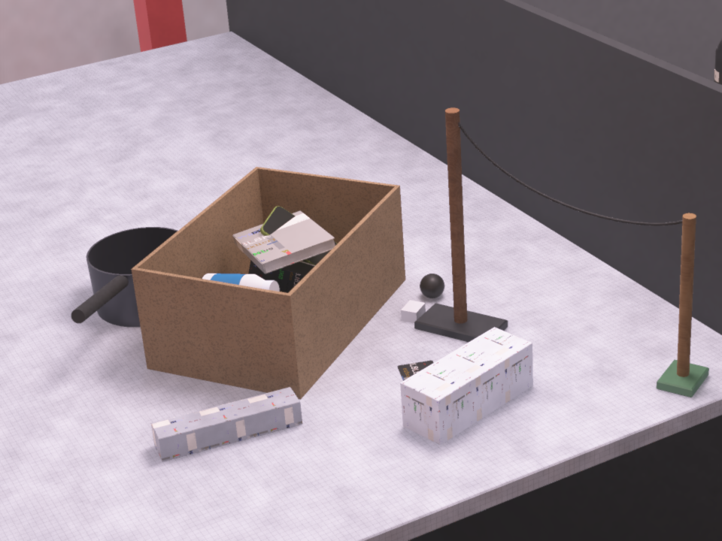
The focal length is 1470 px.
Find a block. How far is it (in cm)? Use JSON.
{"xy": [412, 311], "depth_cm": 227.6}
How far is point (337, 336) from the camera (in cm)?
219.4
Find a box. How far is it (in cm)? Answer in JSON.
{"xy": [466, 385], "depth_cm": 198.6}
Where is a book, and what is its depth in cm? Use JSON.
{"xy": [284, 243], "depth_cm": 224.2}
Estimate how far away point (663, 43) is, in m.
6.045
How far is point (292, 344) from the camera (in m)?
2.069
